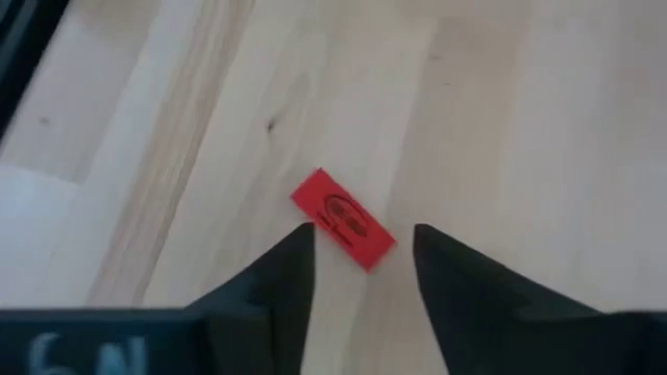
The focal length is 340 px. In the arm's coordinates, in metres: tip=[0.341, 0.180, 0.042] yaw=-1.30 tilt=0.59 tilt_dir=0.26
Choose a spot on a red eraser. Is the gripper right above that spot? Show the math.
Red eraser: at (342, 220)
Where the gripper would land: (357, 249)
Offset right in the picture ≈ -0.007 m
Offset up in the picture ≈ 0.013 m
Picture right, in the arm's axes = (cos(yaw), sin(yaw)) = (cos(-1.30), sin(-1.30)) = (0.267, -0.964)
Picture up, in the arm's axes = (-sin(yaw), cos(yaw)) = (0.964, 0.267)
Move = offset right × picture right + offset up × picture up = -0.007 × (0.267, -0.964) + 0.013 × (0.964, 0.267) = (0.011, 0.010) m
Goal = tip + move = (0.341, 0.180) + (0.011, 0.010) = (0.352, 0.190) m
Length of the move = √(0.011² + 0.010²) = 0.015 m
Lined up (within 0.02 m)? 0.015 < 0.02, so yes
